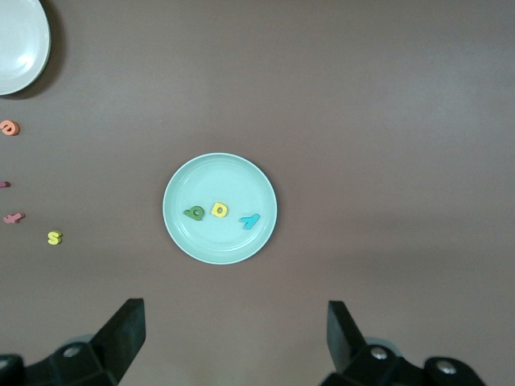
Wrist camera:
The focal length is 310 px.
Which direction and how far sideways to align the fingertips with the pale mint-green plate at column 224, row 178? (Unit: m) left: 0.048
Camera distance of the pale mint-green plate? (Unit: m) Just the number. 0.550
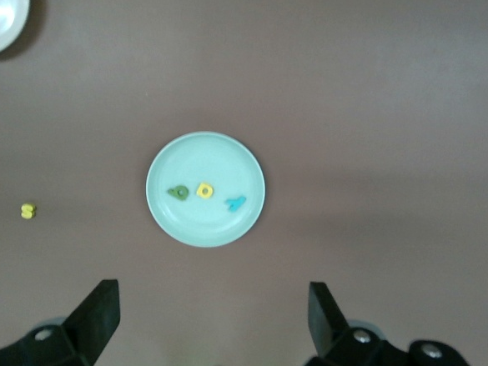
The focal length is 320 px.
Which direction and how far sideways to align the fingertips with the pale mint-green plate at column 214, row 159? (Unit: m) left: 0.025
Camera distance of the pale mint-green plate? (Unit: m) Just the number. 0.545
